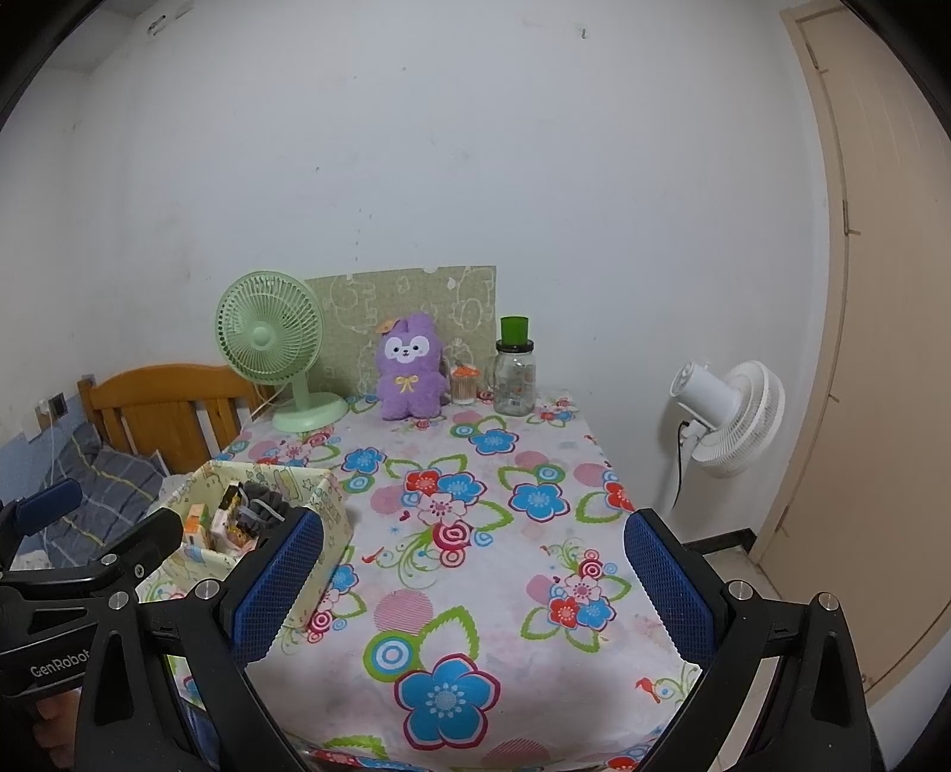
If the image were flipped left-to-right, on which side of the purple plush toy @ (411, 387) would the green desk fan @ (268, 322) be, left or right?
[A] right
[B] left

A

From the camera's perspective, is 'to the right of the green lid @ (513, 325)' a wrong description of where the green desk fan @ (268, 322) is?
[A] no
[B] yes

B

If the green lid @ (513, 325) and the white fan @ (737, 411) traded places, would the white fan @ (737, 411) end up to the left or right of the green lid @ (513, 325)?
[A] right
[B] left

B

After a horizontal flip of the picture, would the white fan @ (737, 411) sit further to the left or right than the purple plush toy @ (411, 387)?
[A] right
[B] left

B

